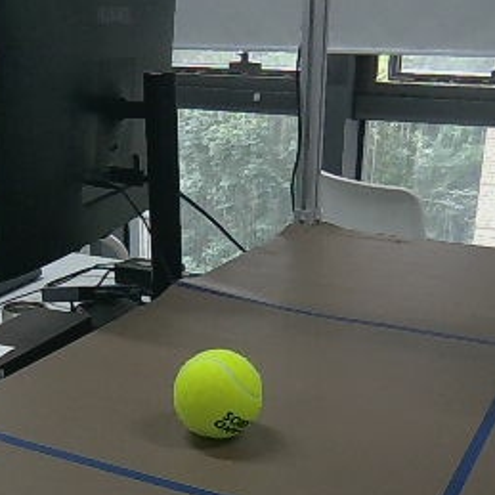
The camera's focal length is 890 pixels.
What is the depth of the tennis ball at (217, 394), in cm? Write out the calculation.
Physical size ≈ 6.5 cm
Opposite edges: (217, 350), (217, 436)
Size in pixels = 436 − 350 = 86 px
Distance = focal length × physical size / size in pixels = 890 × 6.5 / 86 = 67.3 cm
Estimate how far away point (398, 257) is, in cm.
118.9
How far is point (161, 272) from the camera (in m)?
1.17
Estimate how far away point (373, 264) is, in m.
1.15
